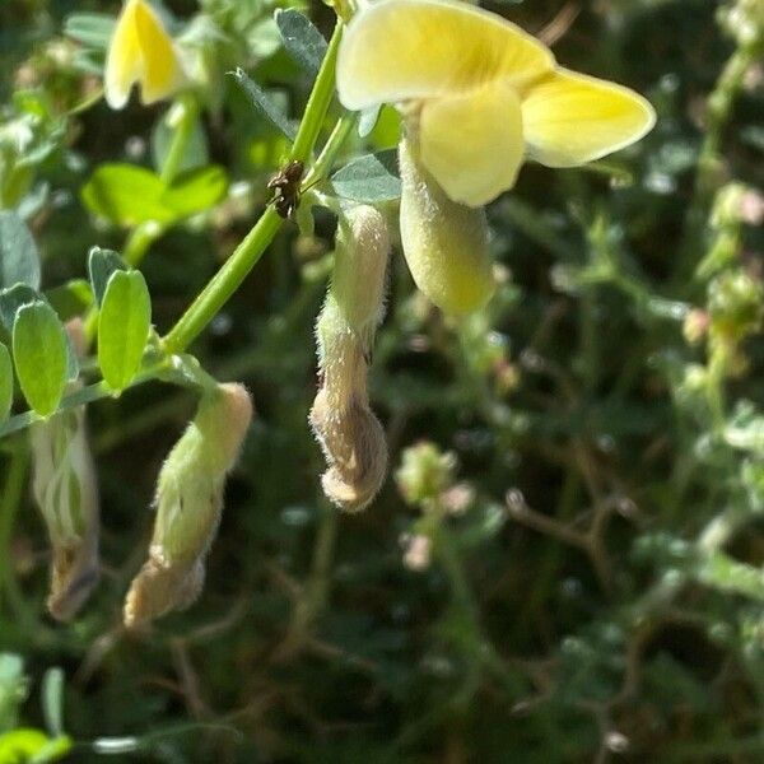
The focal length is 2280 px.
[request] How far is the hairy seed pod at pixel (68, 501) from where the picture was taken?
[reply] 21 centimeters
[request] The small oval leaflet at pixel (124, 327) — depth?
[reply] 18 centimeters
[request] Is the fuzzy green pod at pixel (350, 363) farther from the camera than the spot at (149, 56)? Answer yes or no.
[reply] No
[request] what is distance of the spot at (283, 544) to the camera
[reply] 27 centimeters
